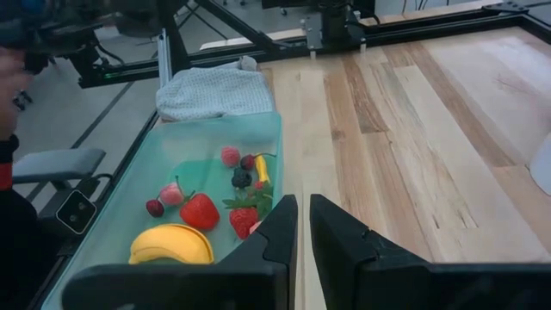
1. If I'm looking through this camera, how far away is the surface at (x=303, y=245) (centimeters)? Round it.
30
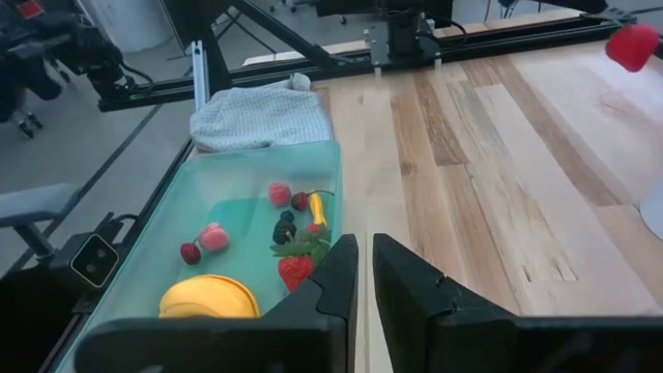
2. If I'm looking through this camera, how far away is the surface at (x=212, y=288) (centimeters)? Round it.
30
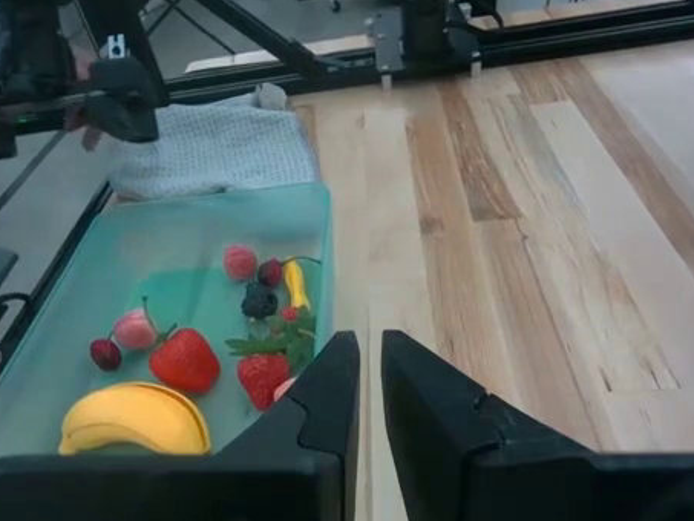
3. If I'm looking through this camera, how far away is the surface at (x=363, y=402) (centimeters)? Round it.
31
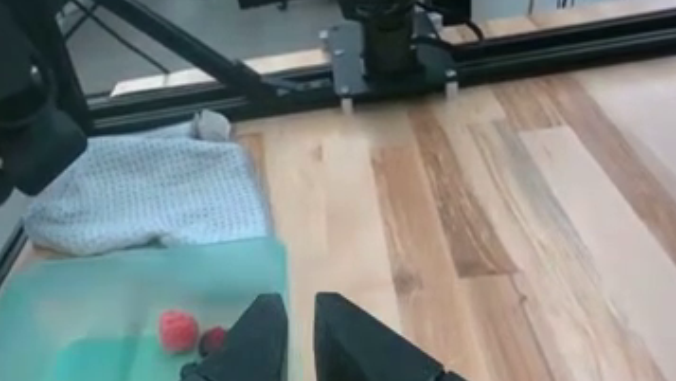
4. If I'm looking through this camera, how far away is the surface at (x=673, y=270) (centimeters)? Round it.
42
